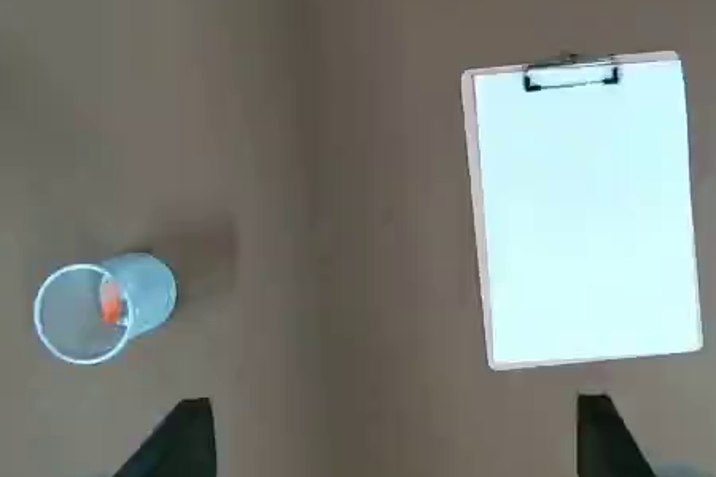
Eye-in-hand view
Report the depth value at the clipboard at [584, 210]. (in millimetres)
It's about 630 millimetres away.
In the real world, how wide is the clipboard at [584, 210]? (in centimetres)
22.5 centimetres, roughly.
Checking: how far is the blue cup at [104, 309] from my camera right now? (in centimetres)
About 59.4 centimetres from the camera.
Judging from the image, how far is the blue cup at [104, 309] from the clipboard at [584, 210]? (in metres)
It comes to 0.484 metres.
